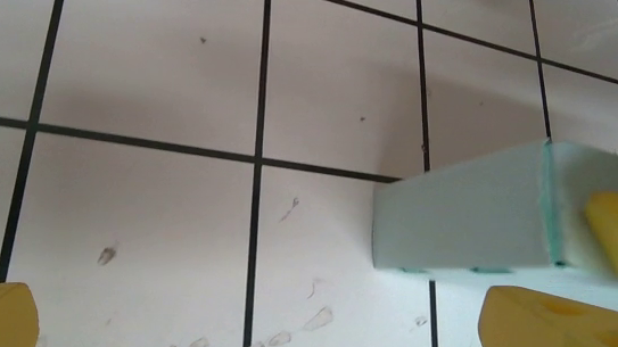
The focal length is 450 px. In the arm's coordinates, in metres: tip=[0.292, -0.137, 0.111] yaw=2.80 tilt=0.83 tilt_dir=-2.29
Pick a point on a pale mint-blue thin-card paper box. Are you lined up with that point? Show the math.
Pale mint-blue thin-card paper box: pixel (495, 214)
Where the gripper would land, going straight down: (164, 292)
Offset right in the picture: about 0.098 m
Offset up in the picture: about 0.028 m
Picture right, in the arm's axes = (cos(yaw), sin(yaw)) = (cos(2.80), sin(2.80)) = (-0.942, 0.335)
Picture up, in the arm's axes = (-sin(yaw), cos(yaw)) = (-0.335, -0.942)
Move = offset right * picture right + offset up * picture up = 0.098 * (-0.942, 0.335) + 0.028 * (-0.335, -0.942) = (-0.102, 0.006) m
Goal = tip + move = (0.292, -0.137) + (-0.102, 0.006) = (0.190, -0.131) m
Distance to move = sqrt((-0.102)^2 + 0.006^2) = 0.102 m
Lined up (within 0.02 m)? 0.102 >= 0.02, so no
